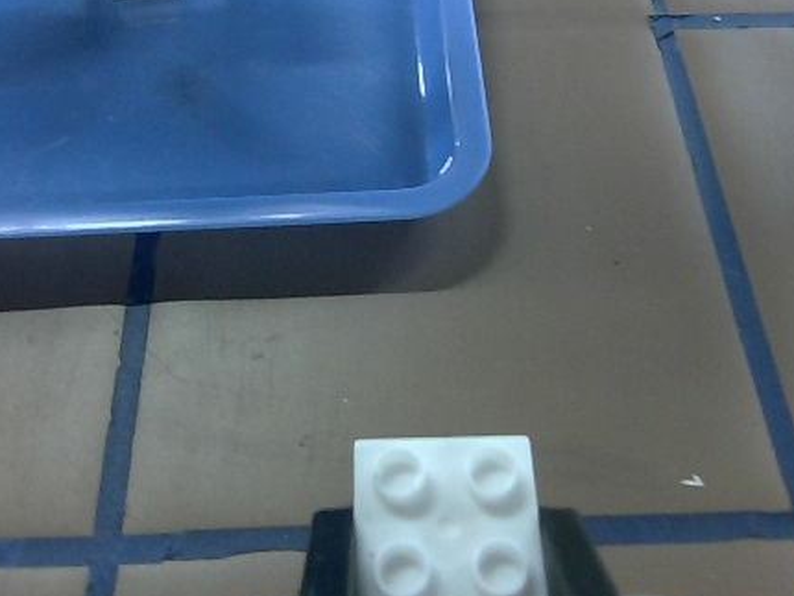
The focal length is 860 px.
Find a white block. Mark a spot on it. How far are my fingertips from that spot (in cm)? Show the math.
Where the fingertips would meet: pixel (445, 563), depth ≈ 16.0 cm
White block: pixel (449, 572), depth ≈ 14.4 cm
Forward = object depth - fingertip depth = 14.4 - 16.0 = -1.6 cm
Right of the fingertips ≈ 0.0 cm
Down from the fingertips ≈ -0.4 cm
Total distance = sqrt(forward^2 + right^2 + down^2) = sqrt((-1.6)^2 + 0.0^2 + (-0.4)^2) = 1.6 cm
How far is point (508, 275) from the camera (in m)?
0.34
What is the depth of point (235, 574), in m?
0.29
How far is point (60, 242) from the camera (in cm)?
35.8
